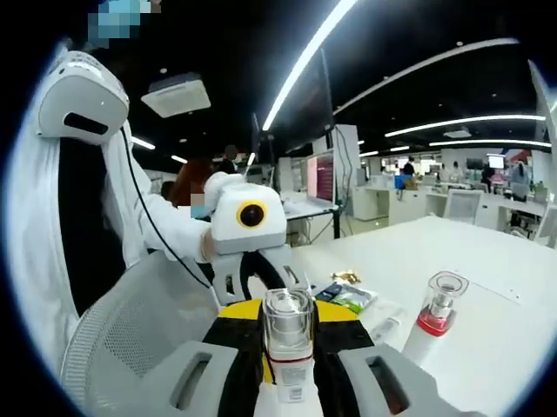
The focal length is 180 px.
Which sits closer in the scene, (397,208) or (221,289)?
(221,289)

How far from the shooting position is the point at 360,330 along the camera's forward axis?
67 mm

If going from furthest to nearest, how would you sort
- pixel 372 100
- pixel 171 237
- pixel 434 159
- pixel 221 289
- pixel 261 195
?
1. pixel 434 159
2. pixel 372 100
3. pixel 171 237
4. pixel 261 195
5. pixel 221 289

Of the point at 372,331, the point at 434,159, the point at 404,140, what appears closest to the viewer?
the point at 372,331

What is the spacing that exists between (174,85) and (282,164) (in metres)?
3.695

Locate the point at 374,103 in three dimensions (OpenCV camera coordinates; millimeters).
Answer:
(1905, -2554, 3231)

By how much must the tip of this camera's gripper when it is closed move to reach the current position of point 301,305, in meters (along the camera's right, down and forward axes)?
(-0.004, -0.003, -0.028)

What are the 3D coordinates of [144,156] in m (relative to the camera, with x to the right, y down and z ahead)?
(-4.623, -1.920, 4.224)

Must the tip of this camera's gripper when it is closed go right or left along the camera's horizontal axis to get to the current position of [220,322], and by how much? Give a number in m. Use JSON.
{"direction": "left", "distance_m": 0.044}

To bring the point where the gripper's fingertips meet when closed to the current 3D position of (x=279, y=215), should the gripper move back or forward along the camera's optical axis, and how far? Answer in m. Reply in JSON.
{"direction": "forward", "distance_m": 0.055}

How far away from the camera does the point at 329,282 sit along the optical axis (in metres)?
0.445

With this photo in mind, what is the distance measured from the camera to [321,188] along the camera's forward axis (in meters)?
0.861

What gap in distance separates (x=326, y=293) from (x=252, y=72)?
2.817 meters

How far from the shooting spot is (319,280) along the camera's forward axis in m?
0.466

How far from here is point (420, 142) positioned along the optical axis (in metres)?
4.297

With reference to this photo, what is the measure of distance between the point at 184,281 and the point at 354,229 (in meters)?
3.489

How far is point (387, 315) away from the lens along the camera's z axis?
0.265 m

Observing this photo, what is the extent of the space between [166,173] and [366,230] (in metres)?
5.851

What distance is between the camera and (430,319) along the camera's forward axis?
0.371ft

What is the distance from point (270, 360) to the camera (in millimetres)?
89

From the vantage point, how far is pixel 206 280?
0.393 metres

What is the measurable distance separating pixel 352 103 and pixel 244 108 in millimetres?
2279

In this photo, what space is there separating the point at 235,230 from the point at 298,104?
0.870m

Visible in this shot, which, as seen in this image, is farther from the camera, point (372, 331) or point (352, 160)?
point (352, 160)

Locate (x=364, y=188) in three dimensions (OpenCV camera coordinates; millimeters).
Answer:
(1616, -614, 3735)

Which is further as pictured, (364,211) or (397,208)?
(364,211)

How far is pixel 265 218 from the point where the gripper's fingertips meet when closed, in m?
0.080
